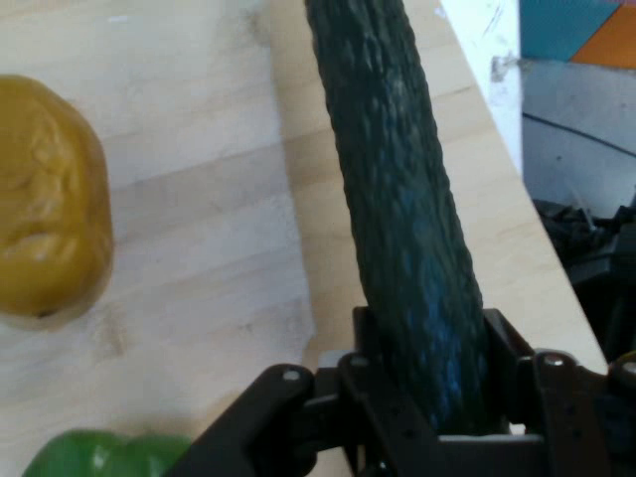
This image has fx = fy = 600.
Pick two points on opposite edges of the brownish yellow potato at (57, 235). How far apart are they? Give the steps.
Real size ~ 9.2 cm
Edges: (57, 94), (57, 324)
Size in pixels = 324 - 94 = 230 px
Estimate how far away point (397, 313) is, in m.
0.16
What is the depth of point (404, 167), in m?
0.17
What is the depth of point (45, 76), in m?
0.28
